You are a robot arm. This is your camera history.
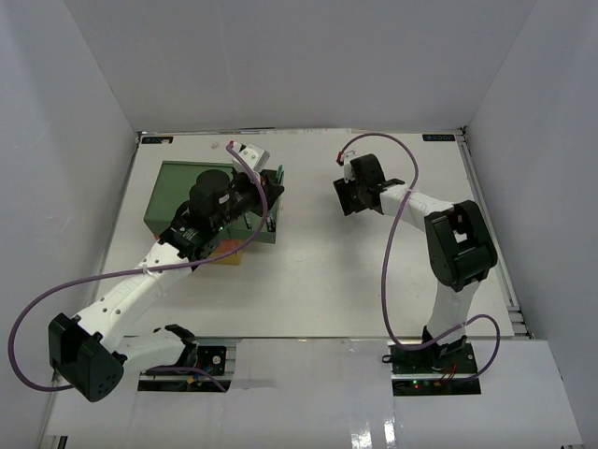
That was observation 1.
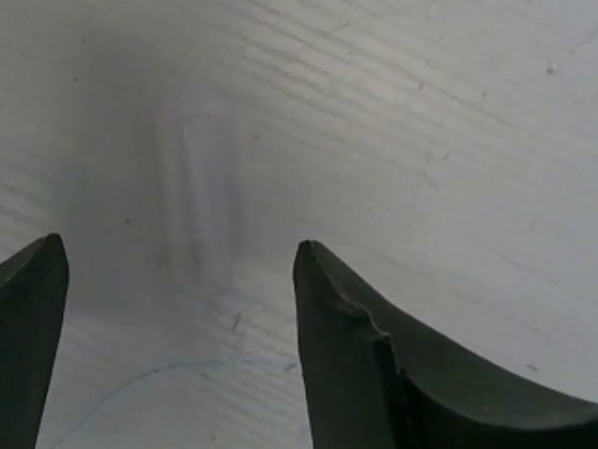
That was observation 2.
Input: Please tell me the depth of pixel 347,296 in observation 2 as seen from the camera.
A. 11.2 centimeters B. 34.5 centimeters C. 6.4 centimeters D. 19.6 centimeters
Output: A
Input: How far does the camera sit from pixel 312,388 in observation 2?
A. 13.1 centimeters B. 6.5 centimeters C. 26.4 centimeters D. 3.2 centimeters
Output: A
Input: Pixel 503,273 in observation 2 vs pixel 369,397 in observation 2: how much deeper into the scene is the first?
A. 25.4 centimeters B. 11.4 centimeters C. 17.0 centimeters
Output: B
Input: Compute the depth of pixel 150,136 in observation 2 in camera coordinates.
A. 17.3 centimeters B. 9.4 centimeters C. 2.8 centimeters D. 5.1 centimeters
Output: A
